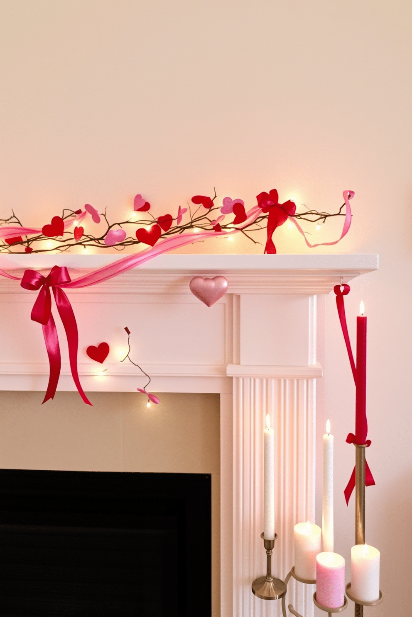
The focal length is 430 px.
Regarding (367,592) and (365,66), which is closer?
(367,592)

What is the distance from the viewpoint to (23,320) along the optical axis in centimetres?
99

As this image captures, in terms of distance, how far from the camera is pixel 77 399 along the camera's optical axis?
1.03 meters

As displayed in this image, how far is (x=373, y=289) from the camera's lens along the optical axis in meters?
1.04

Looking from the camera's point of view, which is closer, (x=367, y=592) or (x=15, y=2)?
(x=367, y=592)

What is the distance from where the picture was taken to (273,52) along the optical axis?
3.40 ft

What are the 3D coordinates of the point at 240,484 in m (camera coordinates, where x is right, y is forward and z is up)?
(0.08, 0.96, -0.40)

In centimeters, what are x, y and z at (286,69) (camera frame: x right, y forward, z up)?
(19, 104, 58)

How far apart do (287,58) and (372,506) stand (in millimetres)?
1113

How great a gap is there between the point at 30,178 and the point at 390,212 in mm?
894

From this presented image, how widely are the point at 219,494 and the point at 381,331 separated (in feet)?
1.81

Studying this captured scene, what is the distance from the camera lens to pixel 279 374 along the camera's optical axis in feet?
3.05

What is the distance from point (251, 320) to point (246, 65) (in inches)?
24.7

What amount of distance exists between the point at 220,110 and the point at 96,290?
0.54m

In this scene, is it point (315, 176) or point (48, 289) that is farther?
point (315, 176)

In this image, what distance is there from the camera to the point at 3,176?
3.56 ft

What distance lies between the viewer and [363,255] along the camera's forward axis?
30.3 inches

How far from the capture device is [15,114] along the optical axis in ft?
3.55

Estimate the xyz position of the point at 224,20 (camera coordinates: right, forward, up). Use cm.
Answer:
(4, 104, 70)

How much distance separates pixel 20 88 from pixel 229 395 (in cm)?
92

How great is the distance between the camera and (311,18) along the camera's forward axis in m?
1.03
